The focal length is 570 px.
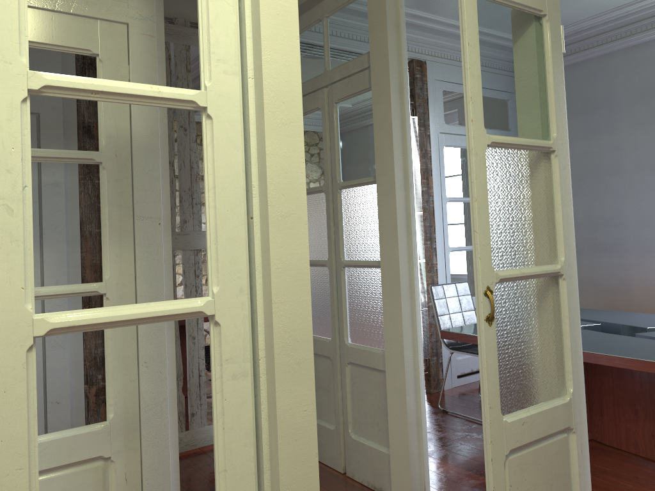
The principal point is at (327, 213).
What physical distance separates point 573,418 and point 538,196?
0.77m

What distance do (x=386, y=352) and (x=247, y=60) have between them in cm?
181

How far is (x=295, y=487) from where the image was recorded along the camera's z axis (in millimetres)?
1216

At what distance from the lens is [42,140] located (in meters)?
3.17

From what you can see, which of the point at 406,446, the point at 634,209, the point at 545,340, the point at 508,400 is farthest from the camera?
the point at 634,209

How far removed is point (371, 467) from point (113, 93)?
8.14 feet

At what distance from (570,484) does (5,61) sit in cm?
205

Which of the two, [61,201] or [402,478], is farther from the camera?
[61,201]

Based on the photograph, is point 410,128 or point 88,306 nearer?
point 410,128

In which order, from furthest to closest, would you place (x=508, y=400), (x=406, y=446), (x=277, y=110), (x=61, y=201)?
1. (x=61, y=201)
2. (x=406, y=446)
3. (x=508, y=400)
4. (x=277, y=110)

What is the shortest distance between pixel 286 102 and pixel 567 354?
4.48 ft

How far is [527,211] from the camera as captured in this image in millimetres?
1890

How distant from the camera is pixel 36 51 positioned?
3179 millimetres

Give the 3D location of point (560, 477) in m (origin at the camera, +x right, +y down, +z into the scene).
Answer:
(0.78, 0.88, 1.90)

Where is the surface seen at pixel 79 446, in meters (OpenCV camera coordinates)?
(-0.79, 0.74, 1.80)

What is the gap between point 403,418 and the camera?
8.54 feet

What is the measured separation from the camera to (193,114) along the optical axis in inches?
146

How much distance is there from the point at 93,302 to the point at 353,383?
1.57m

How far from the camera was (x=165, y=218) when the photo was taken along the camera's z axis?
2000 mm

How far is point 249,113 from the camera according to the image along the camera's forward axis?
49.4 inches

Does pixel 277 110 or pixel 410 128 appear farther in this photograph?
pixel 410 128

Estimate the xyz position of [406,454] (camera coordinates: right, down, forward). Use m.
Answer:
(0.36, 1.10, 2.59)

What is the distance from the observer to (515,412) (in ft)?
5.88
